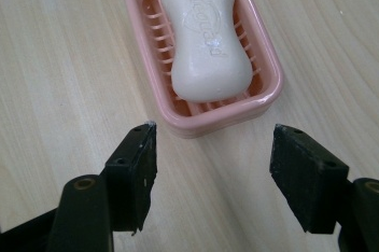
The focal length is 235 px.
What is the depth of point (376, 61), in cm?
18.3
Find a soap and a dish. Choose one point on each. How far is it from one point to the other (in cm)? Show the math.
Soap: pixel (211, 47), depth ≈ 13.8 cm
Dish: pixel (216, 116), depth ≈ 14.6 cm
Difference in the image plane ≈ 4.1 cm
Depth difference = 14.6 − 13.8 = 0.8 cm
Total distance = √(difference in the image plane² + depth difference²) = √(4.1² + 0.8²) = 4.2 cm
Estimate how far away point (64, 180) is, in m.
0.175
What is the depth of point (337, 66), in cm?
18.4
